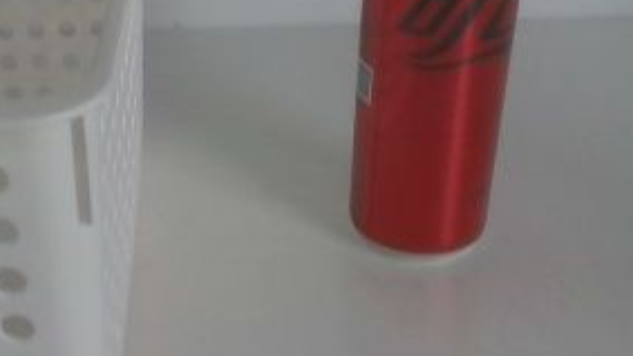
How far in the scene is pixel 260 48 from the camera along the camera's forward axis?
59.5cm

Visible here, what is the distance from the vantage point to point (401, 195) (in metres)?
0.389

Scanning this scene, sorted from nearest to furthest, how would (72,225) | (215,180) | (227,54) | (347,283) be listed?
(72,225)
(347,283)
(215,180)
(227,54)

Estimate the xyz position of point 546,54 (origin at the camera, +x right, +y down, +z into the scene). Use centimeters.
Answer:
(12.8, -6.9, 58.6)

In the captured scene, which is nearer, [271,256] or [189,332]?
[189,332]

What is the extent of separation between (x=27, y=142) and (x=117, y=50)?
50mm

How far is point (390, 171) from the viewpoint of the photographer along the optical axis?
0.384 m

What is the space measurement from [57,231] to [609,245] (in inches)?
10.22

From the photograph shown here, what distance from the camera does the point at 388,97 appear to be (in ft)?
1.211

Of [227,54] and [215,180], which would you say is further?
[227,54]

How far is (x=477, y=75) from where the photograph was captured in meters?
0.362

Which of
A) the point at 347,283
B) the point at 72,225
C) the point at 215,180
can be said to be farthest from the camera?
the point at 215,180

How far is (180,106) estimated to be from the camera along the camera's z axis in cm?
53.1

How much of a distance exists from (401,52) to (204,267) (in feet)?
0.394

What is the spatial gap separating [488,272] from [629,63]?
0.216 metres

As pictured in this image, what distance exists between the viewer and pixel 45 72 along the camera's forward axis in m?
0.481

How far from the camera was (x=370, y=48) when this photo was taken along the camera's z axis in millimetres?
366

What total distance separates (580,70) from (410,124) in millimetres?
226

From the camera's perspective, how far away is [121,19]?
281mm

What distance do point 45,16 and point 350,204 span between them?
0.168 meters

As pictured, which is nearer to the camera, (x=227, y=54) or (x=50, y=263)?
(x=50, y=263)

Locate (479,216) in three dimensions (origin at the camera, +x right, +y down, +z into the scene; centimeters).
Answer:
(6.4, 1.5, 41.0)

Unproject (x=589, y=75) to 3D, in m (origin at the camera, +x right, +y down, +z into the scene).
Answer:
(0.145, -0.055, 0.564)
